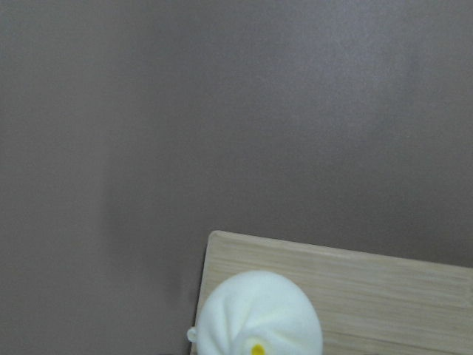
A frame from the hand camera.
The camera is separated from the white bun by 14.8 cm.
